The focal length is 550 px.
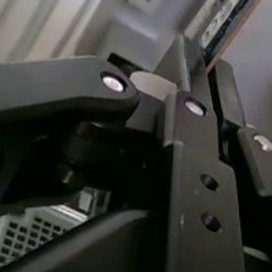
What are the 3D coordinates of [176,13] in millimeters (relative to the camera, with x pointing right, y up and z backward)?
(24, 73, -316)

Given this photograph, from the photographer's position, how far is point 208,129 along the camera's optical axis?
11.3 cm

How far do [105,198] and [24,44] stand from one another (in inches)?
9.41

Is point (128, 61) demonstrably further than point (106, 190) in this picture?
Yes

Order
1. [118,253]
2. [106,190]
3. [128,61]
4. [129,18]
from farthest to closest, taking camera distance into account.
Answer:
[129,18] > [128,61] > [106,190] > [118,253]

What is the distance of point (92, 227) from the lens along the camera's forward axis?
0.082 metres

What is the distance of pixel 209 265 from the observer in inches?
2.94

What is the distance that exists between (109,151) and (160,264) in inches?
1.45

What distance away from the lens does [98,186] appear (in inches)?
4.25

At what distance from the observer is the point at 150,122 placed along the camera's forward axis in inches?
4.42

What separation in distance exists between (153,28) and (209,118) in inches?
8.39

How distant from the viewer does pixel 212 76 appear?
0.479 ft

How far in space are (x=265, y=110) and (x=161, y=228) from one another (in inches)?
11.11

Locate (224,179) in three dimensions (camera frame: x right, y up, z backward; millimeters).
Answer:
(16, -8, -96)

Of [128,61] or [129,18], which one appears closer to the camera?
[128,61]

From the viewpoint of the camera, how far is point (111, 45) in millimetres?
299

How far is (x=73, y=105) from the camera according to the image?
97mm

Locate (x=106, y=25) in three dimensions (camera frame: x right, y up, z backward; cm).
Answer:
(-1.7, 6.6, -32.3)

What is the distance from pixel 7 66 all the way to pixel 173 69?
0.190ft

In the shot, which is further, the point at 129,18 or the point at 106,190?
the point at 129,18

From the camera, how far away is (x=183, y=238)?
77 millimetres

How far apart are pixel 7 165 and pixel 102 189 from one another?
21mm

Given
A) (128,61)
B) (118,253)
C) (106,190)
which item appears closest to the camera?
(118,253)
